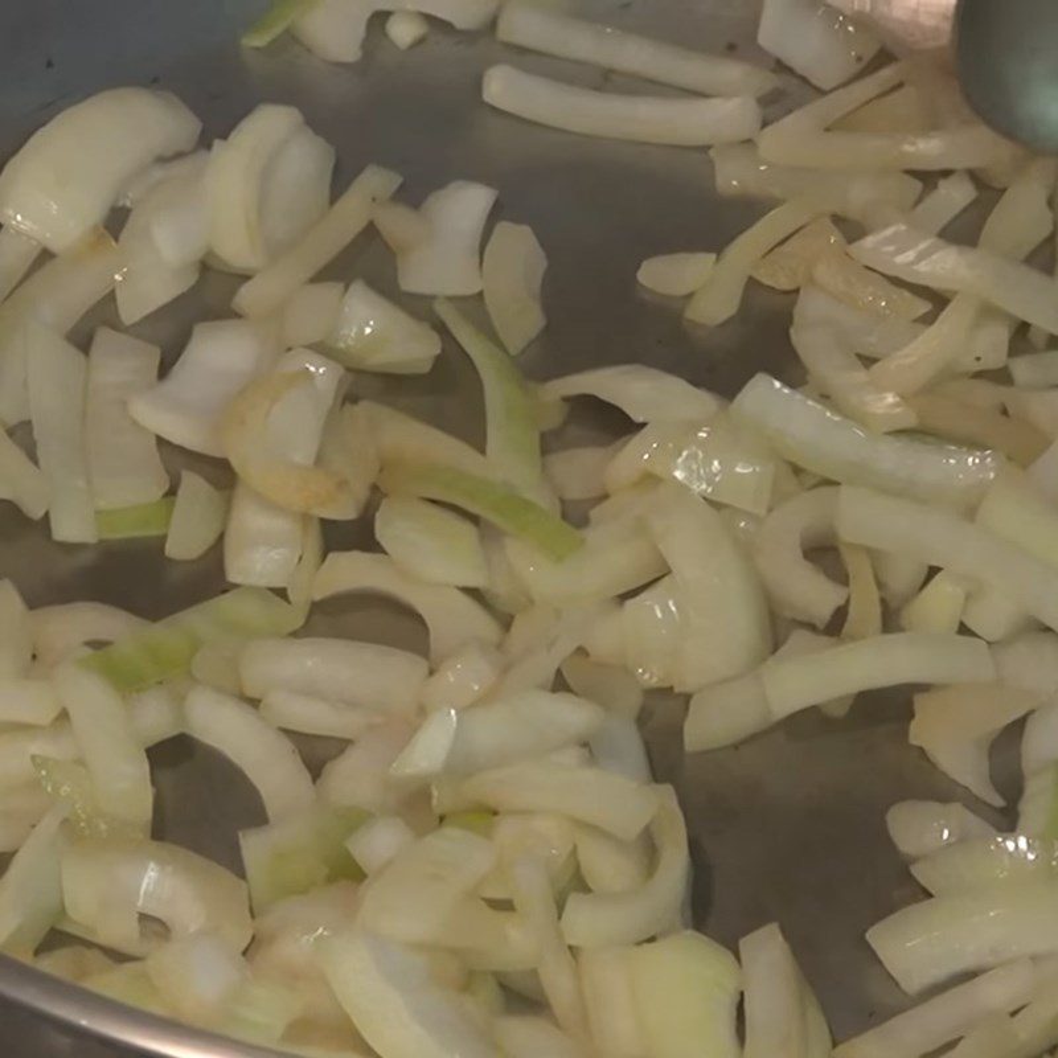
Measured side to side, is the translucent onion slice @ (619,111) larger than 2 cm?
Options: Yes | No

No

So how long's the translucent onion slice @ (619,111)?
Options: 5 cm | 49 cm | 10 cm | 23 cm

5 cm

